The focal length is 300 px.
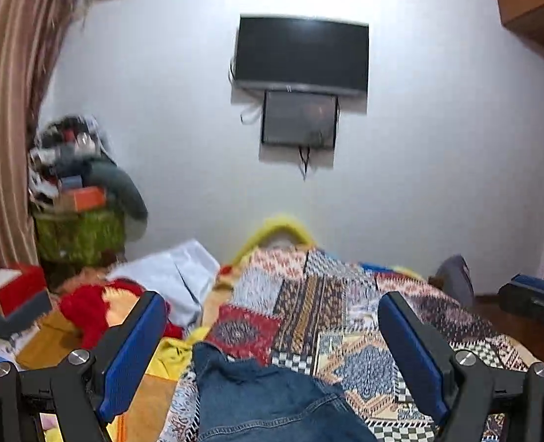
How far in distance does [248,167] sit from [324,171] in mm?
443

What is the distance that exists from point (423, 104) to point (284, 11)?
1.001 metres

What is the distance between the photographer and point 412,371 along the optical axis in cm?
7.9

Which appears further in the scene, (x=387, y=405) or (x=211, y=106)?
(x=211, y=106)

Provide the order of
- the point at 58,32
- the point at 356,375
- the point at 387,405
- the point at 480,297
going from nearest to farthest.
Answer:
the point at 387,405 → the point at 356,375 → the point at 58,32 → the point at 480,297

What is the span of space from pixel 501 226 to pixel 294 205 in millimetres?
1501

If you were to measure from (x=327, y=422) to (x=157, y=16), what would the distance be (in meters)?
2.144

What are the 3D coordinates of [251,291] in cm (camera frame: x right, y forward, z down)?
(-5.7, 83.7, 20.0)

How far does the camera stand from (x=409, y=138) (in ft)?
5.320

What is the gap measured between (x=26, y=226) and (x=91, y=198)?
1.567 feet

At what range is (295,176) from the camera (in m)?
1.726

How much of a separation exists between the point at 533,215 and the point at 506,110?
825 mm

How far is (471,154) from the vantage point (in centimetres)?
160.9

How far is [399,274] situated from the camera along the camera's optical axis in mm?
1005

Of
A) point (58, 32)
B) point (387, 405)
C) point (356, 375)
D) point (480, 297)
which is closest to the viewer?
point (387, 405)

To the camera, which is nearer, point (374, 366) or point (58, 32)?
point (374, 366)

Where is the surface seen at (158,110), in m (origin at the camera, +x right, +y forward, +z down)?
(-0.691, 1.670, -0.673)

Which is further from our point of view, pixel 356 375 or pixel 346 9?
pixel 346 9

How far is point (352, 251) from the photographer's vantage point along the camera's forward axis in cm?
181.1

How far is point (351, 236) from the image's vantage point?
1.789m

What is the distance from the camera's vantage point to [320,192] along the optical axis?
5.700 feet

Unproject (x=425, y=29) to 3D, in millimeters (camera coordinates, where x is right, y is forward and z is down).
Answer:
(966, 1440, -1196)

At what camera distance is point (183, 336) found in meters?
0.757
